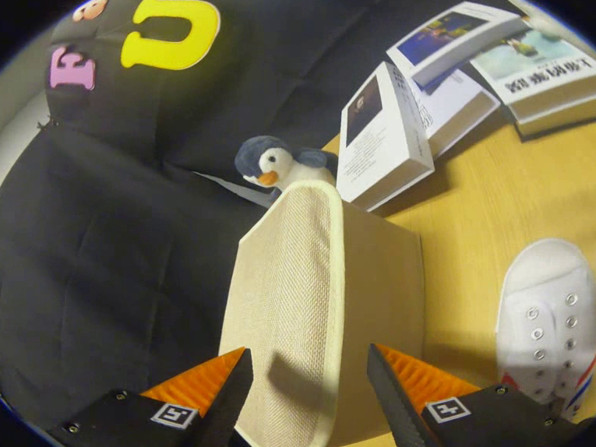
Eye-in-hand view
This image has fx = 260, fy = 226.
> depth from camera for the storage box near x=382, y=284
Measure in mm. Don't guess: give 'not visible' if it isn't shown.
202 millimetres
> From the camera, how far is the plush penguin? Measure in mm. Don't guess: give 'not visible' if it isn't shown.
417 millimetres
> Point x=301, y=149 closer than point x=497, y=209?
No
> Any books in view?
Yes
> Between point x=206, y=117 and point x=442, y=305, what's the distance? Measure in mm.
843 millimetres
